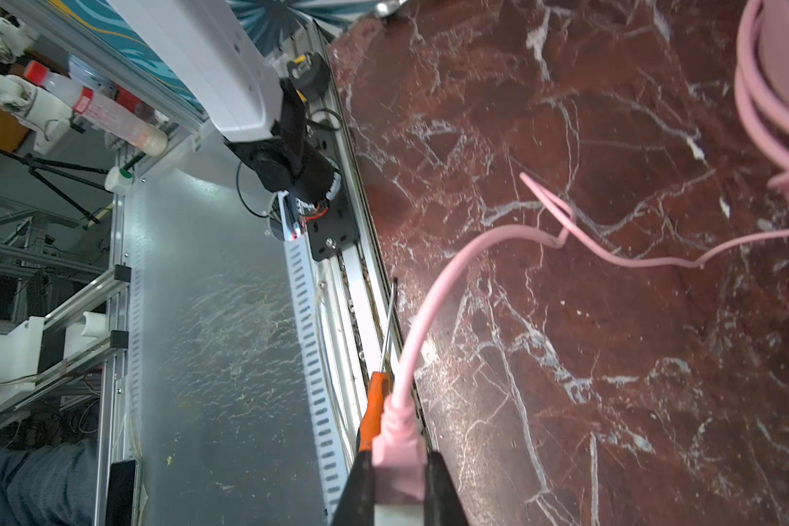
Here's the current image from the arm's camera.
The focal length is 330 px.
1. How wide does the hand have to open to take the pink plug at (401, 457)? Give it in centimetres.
~1.4 cm
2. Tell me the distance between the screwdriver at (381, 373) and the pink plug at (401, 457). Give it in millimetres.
~270 mm
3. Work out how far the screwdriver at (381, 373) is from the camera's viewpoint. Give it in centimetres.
~34.8 cm
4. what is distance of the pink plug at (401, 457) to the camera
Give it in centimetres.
~8.3 cm
